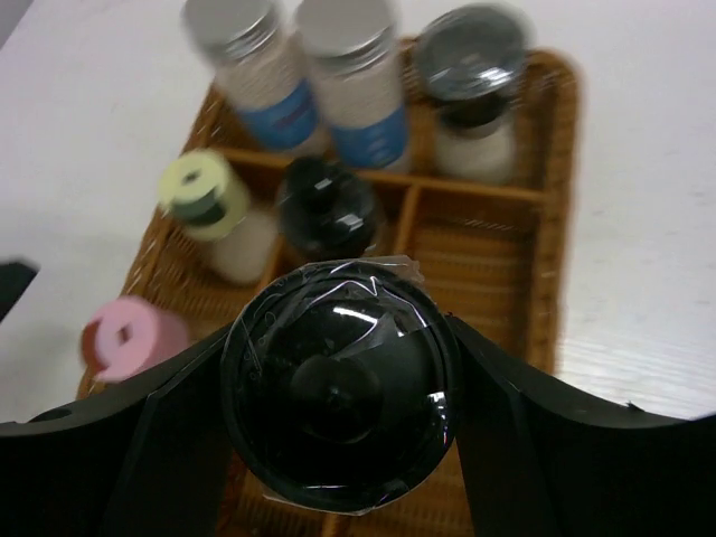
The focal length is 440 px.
<question>Planning a pinch grasp on the black-capped bottle @ (341, 436): how wide is it?</question>
<answer>5.6 cm</answer>
<question>Can you tell me whether the black-capped bottle @ (341, 436) or the dark-capped bottle @ (470, 78) is closer to the camera?</question>
<answer>the black-capped bottle</answer>
<question>What's the length of the vector from the dark-capped bottle @ (470, 78) to the black-capped bottle @ (341, 436)?</question>
<answer>21.0 cm</answer>
